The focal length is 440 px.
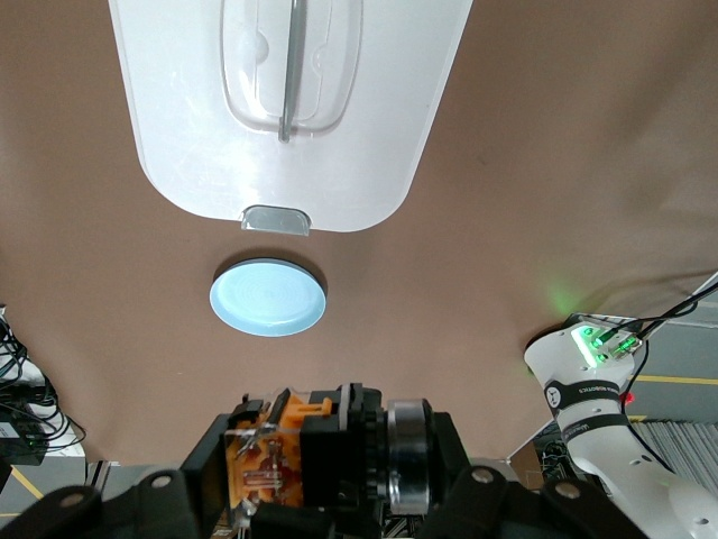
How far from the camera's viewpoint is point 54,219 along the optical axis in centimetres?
58.6

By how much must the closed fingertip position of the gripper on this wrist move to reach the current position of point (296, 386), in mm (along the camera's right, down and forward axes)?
(-132, 194, 790)

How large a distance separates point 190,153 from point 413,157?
0.191 metres

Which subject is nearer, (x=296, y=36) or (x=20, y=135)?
(x=296, y=36)

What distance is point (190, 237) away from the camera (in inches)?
24.64

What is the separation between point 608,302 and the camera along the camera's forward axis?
81.1cm

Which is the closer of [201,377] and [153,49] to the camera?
[153,49]

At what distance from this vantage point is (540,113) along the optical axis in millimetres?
525

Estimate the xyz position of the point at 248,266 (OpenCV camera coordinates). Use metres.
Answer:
(-0.173, -0.007, 0.664)

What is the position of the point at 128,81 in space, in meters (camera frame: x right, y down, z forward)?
(-0.173, -0.141, 0.319)

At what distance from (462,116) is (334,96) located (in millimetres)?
236

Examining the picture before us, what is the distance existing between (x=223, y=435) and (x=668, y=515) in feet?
2.178

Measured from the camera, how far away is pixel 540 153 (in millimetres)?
564

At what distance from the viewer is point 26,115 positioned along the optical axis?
19.01 inches

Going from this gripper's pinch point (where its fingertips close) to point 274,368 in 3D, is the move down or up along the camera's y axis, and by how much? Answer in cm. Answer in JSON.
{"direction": "down", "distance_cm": 14.1}

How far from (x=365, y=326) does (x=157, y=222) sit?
1.294 feet

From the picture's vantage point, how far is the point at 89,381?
0.886 metres

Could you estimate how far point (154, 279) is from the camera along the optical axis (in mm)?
682

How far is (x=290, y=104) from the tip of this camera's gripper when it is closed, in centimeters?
26.0

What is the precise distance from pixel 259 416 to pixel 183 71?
0.922ft

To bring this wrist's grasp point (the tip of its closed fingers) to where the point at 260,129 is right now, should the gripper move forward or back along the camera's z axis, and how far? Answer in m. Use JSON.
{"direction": "forward", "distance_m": 0.190}

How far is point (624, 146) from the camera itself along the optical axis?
566 millimetres

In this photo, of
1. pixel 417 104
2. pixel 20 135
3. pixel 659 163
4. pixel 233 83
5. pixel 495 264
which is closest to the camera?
pixel 233 83

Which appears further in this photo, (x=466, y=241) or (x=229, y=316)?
(x=229, y=316)

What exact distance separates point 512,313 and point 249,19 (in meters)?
0.679

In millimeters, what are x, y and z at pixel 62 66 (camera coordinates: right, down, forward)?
(-312, -213, 449)

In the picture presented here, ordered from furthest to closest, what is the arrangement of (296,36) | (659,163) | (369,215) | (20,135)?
1. (659,163)
2. (20,135)
3. (369,215)
4. (296,36)
